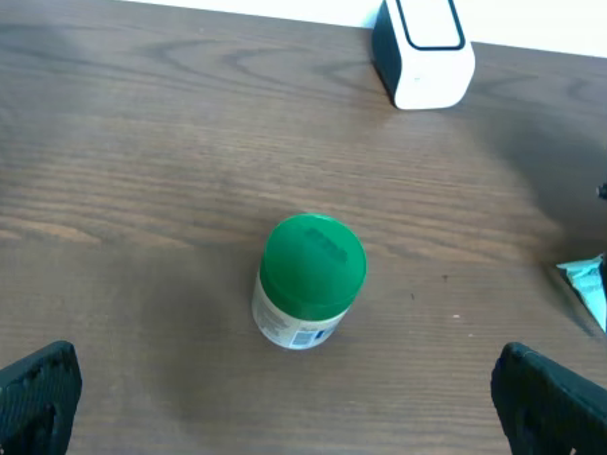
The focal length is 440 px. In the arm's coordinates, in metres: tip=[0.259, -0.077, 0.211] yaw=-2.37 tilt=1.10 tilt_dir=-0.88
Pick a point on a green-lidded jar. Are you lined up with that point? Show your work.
Green-lidded jar: at (311, 277)
Where the gripper would land if it went straight down: below the picture
Error right in the picture ≈ 0.039 m
Error up in the picture ≈ 0.096 m
Picture right, in the arm's axes = (cos(yaw), sin(yaw)) = (cos(-2.37), sin(-2.37)) = (-0.717, -0.697)
Picture up, in the arm's axes = (-sin(yaw), cos(yaw)) = (0.697, -0.717)
Move = error right × picture right + error up × picture up = 0.039 × (-0.717, -0.697) + 0.096 × (0.697, -0.717) = (0.039, -0.096) m
Goal = tip + move = (0.259, -0.077) + (0.039, -0.096) = (0.298, -0.173) m
Length of the move = √(0.039² + (-0.096)²) = 0.104 m
Lined up (within 0.02 m)? 0.104 ≥ 0.02, so no
